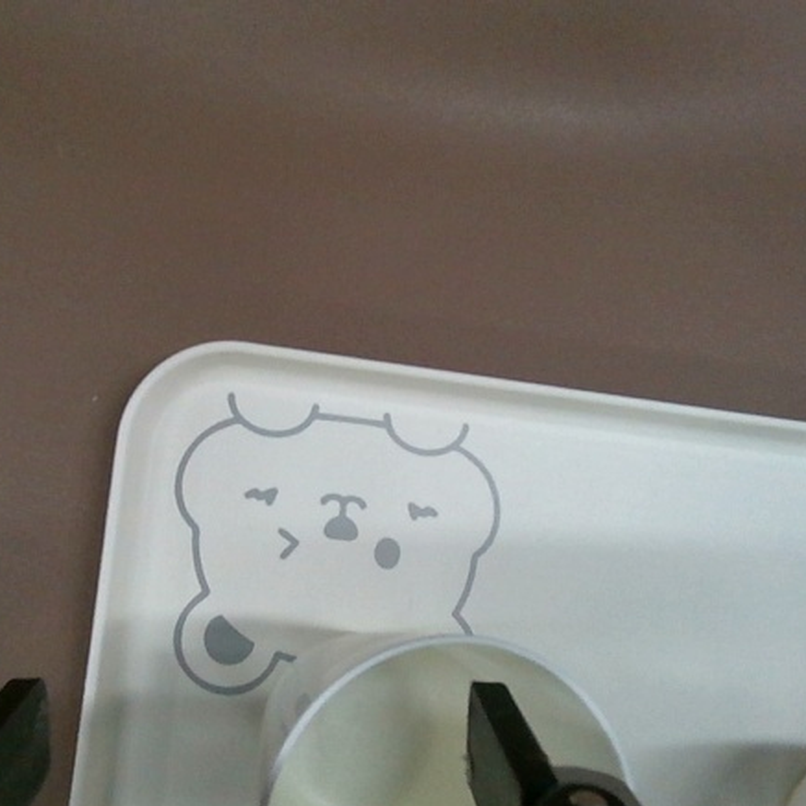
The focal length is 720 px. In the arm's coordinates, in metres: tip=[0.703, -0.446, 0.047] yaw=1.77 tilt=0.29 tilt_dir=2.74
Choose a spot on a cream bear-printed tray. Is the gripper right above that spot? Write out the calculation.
Cream bear-printed tray: at (688, 557)
Spot straight below the gripper: (241, 685)
Error right in the picture ~ 0.152 m
Error up in the picture ~ 0.034 m
Picture right, in the arm's axes = (cos(yaw), sin(yaw)) = (cos(1.77), sin(1.77)) = (-0.198, 0.980)
Picture up, in the arm's axes = (-sin(yaw), cos(yaw)) = (-0.980, -0.198)
Move = error right * picture right + error up * picture up = 0.152 * (-0.198, 0.980) + 0.034 * (-0.980, -0.198) = (-0.063, 0.142) m
New position = tip + move = (0.703, -0.446) + (-0.063, 0.142) = (0.640, -0.304) m
Distance to move = sqrt((-0.063)**2 + 0.142**2) = 0.155 m
Lined up (within 0.02 m)? 0.155 >= 0.02, so no
